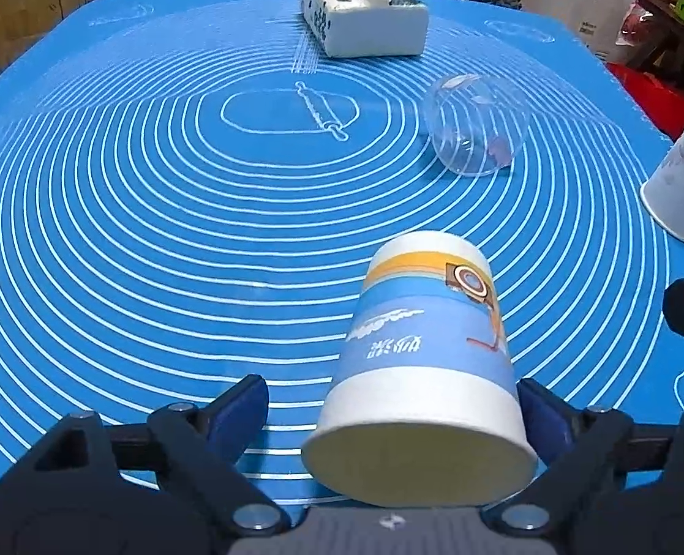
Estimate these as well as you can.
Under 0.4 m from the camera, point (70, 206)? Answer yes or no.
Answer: yes
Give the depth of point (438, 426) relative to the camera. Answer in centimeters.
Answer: 9.9 cm
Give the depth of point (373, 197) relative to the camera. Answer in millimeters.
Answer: 250 mm
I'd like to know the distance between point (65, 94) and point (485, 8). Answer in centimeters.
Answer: 49.8 cm
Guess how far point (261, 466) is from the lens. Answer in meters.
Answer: 0.158 m
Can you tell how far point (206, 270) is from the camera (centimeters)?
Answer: 21.3 cm
